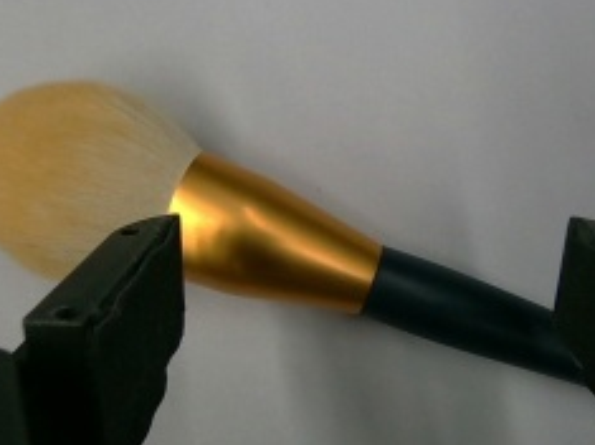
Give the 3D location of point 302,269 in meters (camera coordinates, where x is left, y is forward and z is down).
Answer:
(-0.001, 0.123, 0.010)

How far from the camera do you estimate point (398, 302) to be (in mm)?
125

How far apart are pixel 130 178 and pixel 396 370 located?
0.252 ft

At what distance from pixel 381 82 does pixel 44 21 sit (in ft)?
0.30

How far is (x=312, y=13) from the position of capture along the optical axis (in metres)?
0.14

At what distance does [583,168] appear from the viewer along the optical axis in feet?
0.44

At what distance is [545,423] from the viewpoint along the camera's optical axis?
5.16 inches

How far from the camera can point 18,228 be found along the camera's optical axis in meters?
0.12

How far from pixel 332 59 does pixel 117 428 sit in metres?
0.10

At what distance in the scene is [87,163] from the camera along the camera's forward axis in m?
0.12

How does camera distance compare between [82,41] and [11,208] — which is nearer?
[11,208]

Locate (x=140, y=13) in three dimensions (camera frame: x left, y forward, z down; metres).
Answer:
(0.041, 0.144, -0.055)

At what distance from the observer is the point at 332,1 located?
0.14 metres

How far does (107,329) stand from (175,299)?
0.85 inches

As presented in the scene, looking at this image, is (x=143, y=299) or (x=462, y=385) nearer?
(x=143, y=299)

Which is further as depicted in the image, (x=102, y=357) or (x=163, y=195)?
(x=163, y=195)

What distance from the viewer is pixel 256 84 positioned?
0.462 ft

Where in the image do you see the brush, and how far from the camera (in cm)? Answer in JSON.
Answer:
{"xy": [272, 246], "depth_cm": 12.2}
